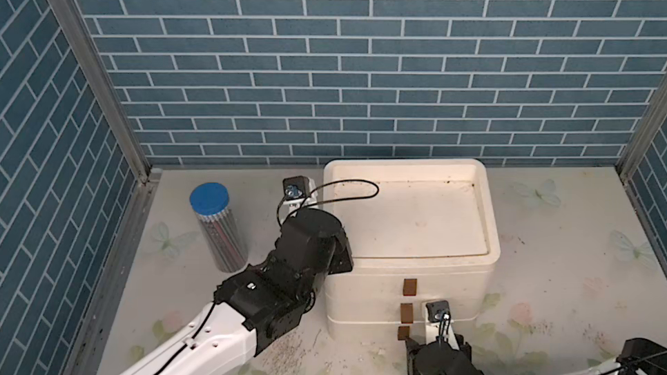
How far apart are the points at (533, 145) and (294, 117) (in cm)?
57.6
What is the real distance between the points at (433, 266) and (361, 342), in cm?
26.6
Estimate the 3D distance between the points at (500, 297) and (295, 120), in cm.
59.8
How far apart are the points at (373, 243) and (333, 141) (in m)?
0.486
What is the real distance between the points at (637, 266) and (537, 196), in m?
0.257
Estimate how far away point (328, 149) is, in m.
1.236
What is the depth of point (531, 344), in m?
0.957
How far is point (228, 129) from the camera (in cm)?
119.0
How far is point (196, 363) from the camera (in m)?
0.493
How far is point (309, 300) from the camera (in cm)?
62.1
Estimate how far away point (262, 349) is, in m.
0.571
